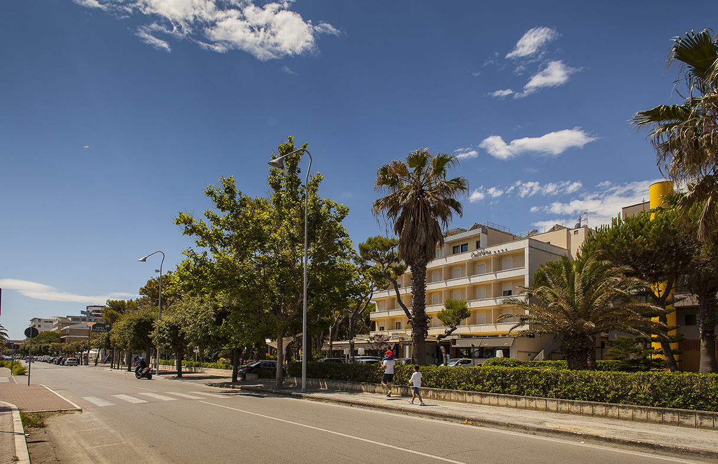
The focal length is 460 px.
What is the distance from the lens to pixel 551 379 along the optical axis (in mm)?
13781

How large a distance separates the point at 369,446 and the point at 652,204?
100.0 ft

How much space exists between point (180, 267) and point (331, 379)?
8896 mm

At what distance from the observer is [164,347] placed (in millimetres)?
34656

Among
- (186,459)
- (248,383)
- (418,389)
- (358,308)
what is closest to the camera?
(186,459)

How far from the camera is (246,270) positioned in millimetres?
22484

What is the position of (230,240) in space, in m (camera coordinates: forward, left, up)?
(23.09, 6.39, -0.41)

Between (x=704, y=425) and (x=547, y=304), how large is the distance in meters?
7.45

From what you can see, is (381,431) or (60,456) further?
(381,431)

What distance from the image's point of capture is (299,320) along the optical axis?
25.2 metres

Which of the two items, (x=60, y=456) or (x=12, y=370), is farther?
(x=12, y=370)

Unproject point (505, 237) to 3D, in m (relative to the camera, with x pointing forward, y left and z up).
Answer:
(52.81, -16.70, -0.67)

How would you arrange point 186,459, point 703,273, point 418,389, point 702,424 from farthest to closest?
point 703,273 → point 418,389 → point 702,424 → point 186,459

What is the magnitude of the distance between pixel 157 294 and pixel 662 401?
201 ft

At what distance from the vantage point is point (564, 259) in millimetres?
29000

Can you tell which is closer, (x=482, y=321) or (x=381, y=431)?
(x=381, y=431)

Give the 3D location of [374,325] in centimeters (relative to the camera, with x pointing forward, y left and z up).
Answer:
(6825, -230, -1380)

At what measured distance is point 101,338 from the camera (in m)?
68.2

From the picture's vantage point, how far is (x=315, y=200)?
23594 mm

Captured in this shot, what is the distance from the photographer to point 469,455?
7879 mm

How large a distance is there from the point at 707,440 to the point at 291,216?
1802 centimetres

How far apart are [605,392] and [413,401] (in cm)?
578

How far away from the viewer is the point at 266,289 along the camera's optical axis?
24000 millimetres
